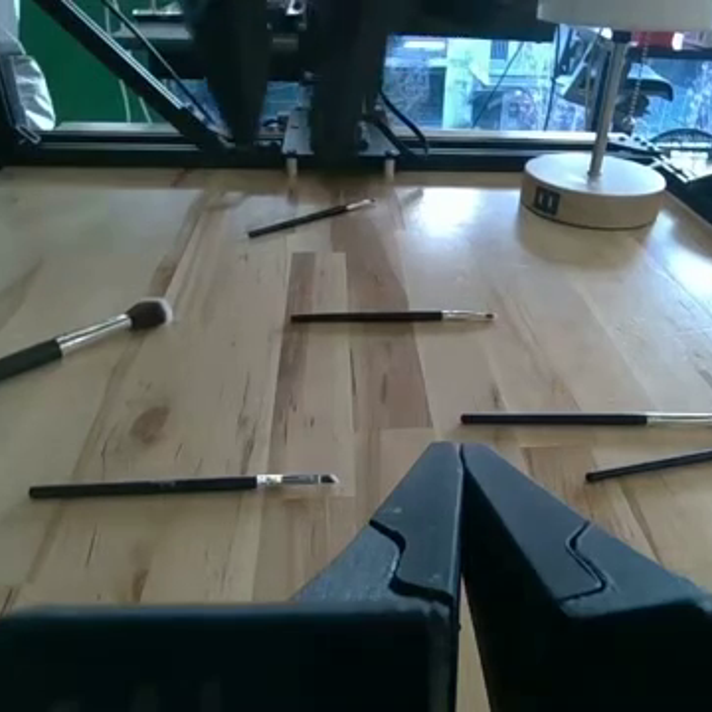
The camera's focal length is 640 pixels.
[request] Drag the dark-bristled brush at <149, 313> horizontally toward the nearest side edge of the frame. Which of its sides is at the back, right or left?
A) right
B) left
[reply] A
[request] A horizontal line sweeps down the photo from the top edge. Which of the thin brush at <80, 491> or the dark-bristled brush at <149, 313> does it touch first?
A) the thin brush
B) the dark-bristled brush
[reply] B
